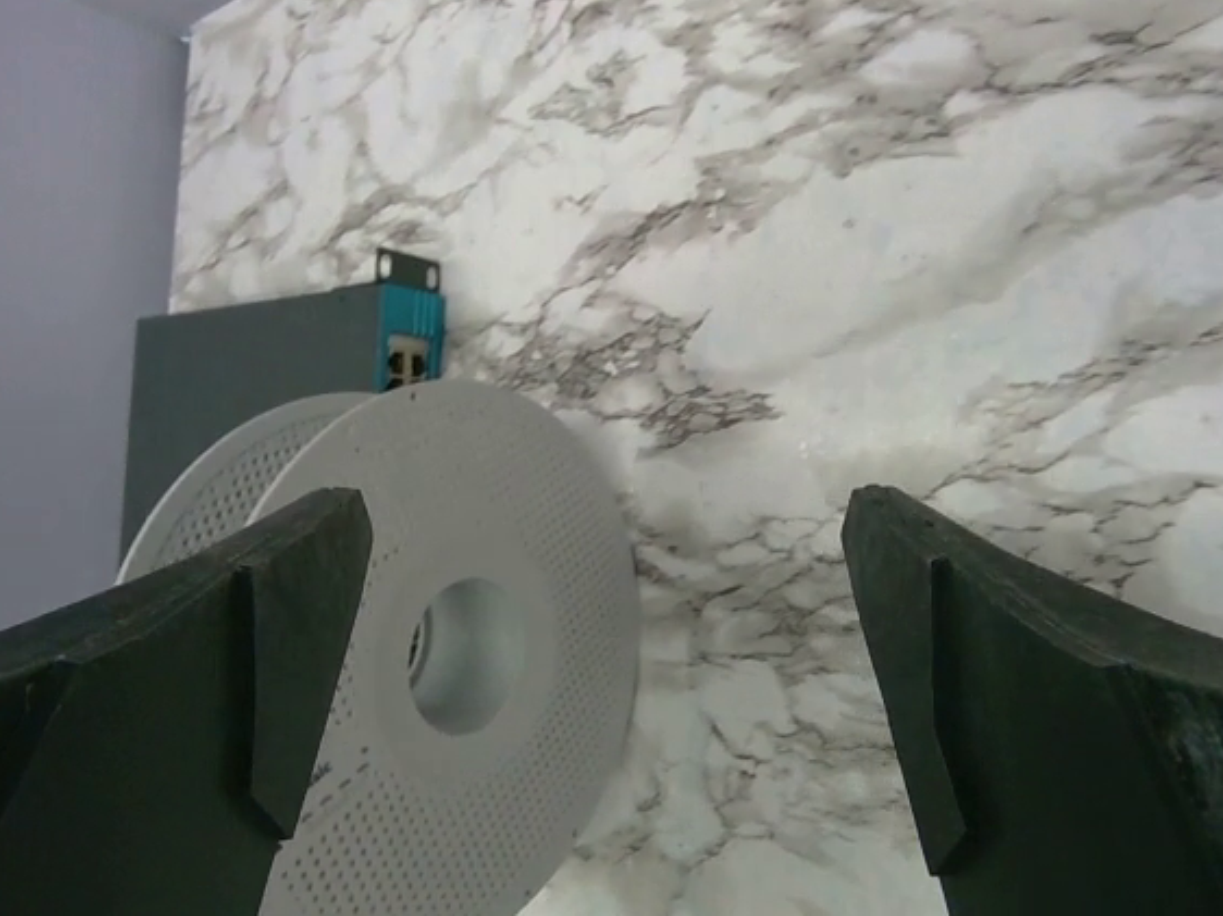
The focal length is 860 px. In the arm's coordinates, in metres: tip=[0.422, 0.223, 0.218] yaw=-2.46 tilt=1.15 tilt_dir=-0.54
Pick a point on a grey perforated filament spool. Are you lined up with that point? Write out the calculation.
Grey perforated filament spool: at (471, 747)
Going straight down, the gripper lands at: (962, 523)
Error right in the image ≈ -0.146 m
Error up in the image ≈ -0.077 m
Image right, in the arm's axes = (cos(yaw), sin(yaw)) = (cos(-2.46), sin(-2.46)) = (-0.777, -0.630)
Image up, in the arm's axes = (-sin(yaw), cos(yaw)) = (0.630, -0.777)
Move = error right × image right + error up × image up = -0.146 × (-0.777, -0.630) + (-0.077) × (0.630, -0.777) = (0.065, 0.152) m
Goal = tip + move = (0.422, 0.223) + (0.065, 0.152) = (0.487, 0.375) m
Length of the move = √(0.065² + 0.152²) = 0.165 m
Lined up (within 0.02 m)? 0.165 ≥ 0.02, so no
